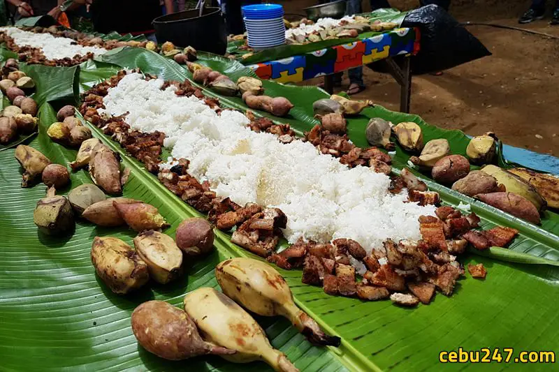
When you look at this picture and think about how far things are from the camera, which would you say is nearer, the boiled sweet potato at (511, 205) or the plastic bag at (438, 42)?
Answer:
boiled sweet potato
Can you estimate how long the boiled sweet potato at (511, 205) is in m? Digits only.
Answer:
0.12
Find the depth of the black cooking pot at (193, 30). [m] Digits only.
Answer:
2.05
